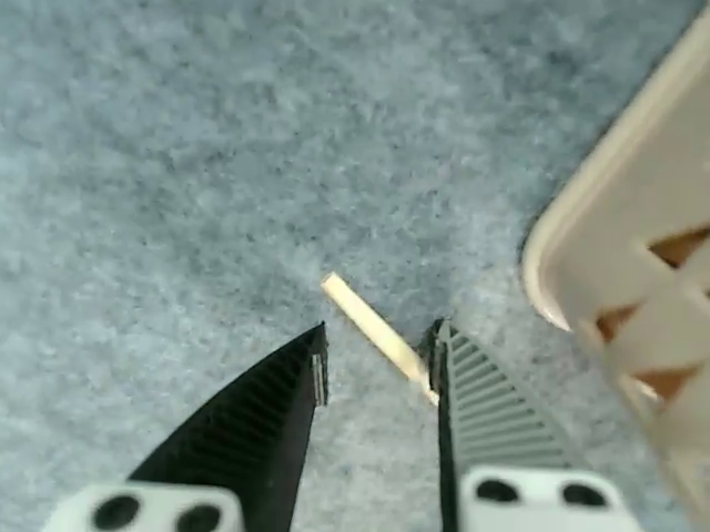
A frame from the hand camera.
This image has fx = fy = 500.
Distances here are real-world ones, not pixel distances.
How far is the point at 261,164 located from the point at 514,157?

5.3 centimetres

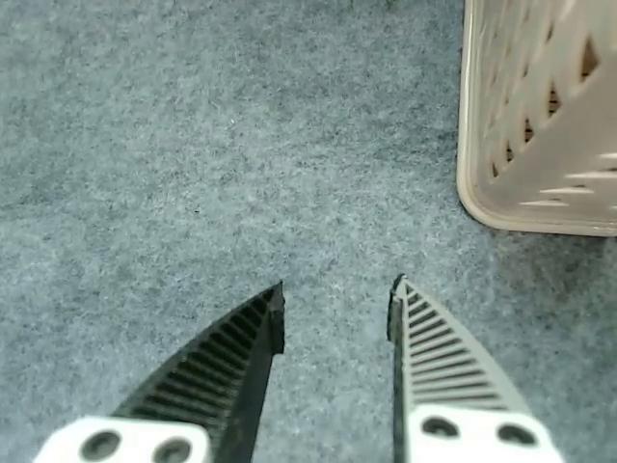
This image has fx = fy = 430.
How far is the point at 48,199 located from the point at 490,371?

19.4 centimetres

